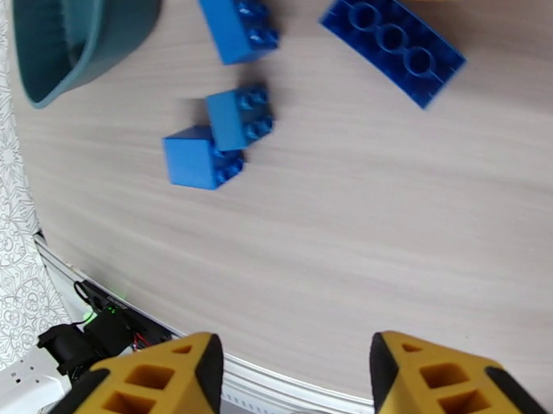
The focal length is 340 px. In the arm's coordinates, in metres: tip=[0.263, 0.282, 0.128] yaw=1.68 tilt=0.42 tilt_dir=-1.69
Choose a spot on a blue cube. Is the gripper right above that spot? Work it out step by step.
Blue cube: pixel (196, 165)
Going straight down, the gripper lands at: (388, 197)
Error right in the picture ~ -0.107 m
Error up in the picture ~ 0.016 m
Picture right, in the arm's axes = (cos(yaw), sin(yaw)) = (cos(1.68), sin(1.68)) = (-0.109, 0.994)
Picture up, in the arm's axes = (-sin(yaw), cos(yaw)) = (-0.994, -0.109)
Move = error right * picture right + error up * picture up = -0.107 * (-0.109, 0.994) + 0.016 * (-0.994, -0.109) = (-0.004, -0.108) m
Goal = tip + move = (0.263, 0.282) + (-0.004, -0.108) = (0.259, 0.174) m
Length of the move = sqrt((-0.004)**2 + (-0.108)**2) = 0.108 m
Lined up (within 0.02 m)? 0.108 >= 0.02, so no
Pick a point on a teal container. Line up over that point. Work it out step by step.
Teal container: pixel (75, 31)
Going straight down, the gripper lands at: (388, 197)
Error right in the picture ~ -0.281 m
Error up in the picture ~ 0.123 m
Picture right, in the arm's axes = (cos(yaw), sin(yaw)) = (cos(1.68), sin(1.68)) = (-0.109, 0.994)
Picture up, in the arm's axes = (-sin(yaw), cos(yaw)) = (-0.994, -0.109)
Move = error right * picture right + error up * picture up = -0.281 * (-0.109, 0.994) + 0.123 * (-0.994, -0.109) = (-0.092, -0.293) m
Goal = tip + move = (0.263, 0.282) + (-0.092, -0.293) = (0.171, -0.011) m
Length of the move = sqrt((-0.092)**2 + (-0.293)**2) = 0.307 m
Lined up before moving (within 0.02 m)? 0.307 >= 0.02, so no
